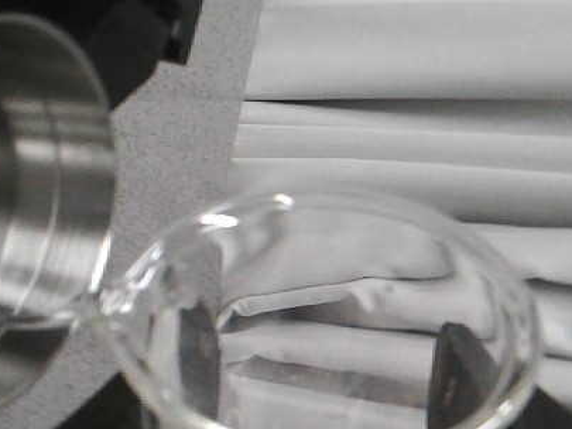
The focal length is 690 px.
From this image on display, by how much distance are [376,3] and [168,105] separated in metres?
0.23

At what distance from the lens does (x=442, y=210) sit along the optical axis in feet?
1.75

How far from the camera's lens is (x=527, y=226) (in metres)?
0.52

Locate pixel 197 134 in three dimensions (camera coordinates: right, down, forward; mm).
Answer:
(-67, -61, 526)

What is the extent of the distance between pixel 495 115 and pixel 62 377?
0.39 metres

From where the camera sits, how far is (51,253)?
3.99 inches

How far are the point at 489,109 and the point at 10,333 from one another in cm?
53.1

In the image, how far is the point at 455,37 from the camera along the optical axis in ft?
1.86

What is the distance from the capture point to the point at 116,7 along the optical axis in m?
0.10

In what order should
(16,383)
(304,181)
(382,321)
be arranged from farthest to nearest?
(304,181) > (382,321) > (16,383)

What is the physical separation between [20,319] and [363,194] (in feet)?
1.50

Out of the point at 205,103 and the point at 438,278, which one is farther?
the point at 205,103

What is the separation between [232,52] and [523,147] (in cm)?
24.7

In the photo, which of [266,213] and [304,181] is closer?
[266,213]

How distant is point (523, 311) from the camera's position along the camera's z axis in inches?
13.80

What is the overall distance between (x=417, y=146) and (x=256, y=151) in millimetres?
138

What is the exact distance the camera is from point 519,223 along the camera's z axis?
52.2 cm

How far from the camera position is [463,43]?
22.25 inches

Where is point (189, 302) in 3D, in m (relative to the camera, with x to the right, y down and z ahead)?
(-0.016, 0.015, 0.116)

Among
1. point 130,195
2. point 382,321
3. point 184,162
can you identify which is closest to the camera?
point 382,321

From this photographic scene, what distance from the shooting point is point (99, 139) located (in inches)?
3.89

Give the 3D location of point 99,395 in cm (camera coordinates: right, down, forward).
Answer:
(-2.4, 2.3, 9.2)

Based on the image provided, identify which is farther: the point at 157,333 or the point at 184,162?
the point at 184,162
